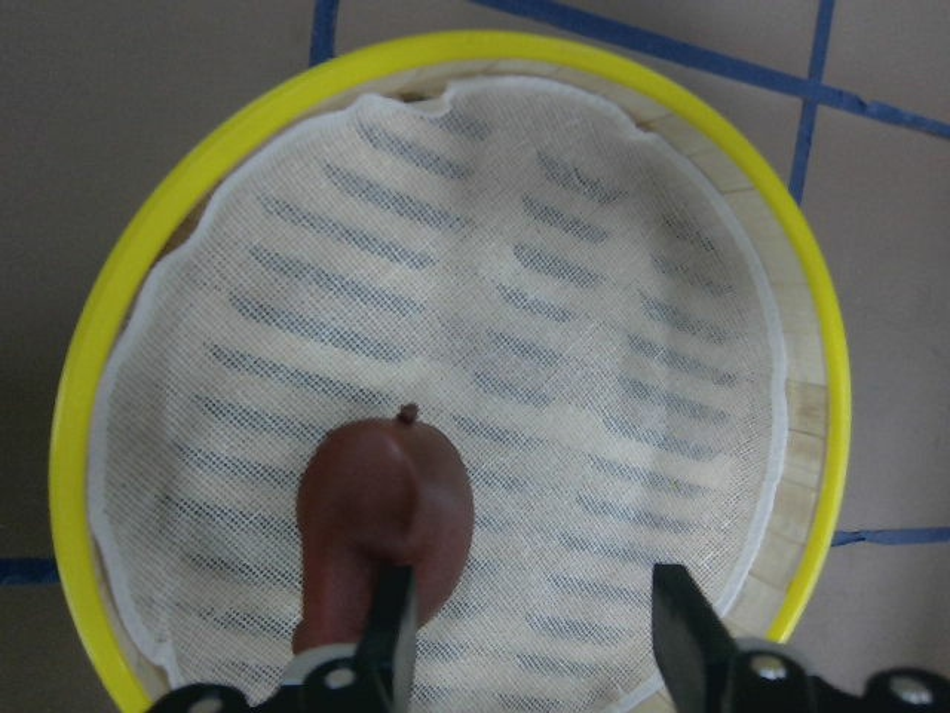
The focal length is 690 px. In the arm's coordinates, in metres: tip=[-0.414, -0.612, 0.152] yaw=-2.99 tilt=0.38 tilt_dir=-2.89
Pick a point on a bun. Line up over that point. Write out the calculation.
Bun: at (380, 522)
Going straight down, the gripper lands at: (477, 555)
Gap right in the picture: about -0.031 m
Gap up in the picture: about 0.019 m
Picture right, in the arm's axes = (cos(yaw), sin(yaw)) = (cos(-2.99), sin(-2.99)) = (-0.989, -0.151)
Picture up, in the arm's axes = (-sin(yaw), cos(yaw)) = (0.151, -0.989)
Move = gap right * picture right + gap up * picture up = -0.031 * (-0.989, -0.151) + 0.019 * (0.151, -0.989) = (0.034, -0.014) m
Target = tip + move = (-0.414, -0.612) + (0.034, -0.014) = (-0.380, -0.626) m
Distance to move = sqrt(0.034^2 + (-0.014)^2) = 0.037 m
Lined up before moving (within 0.02 m)? 0.037 >= 0.02, so no
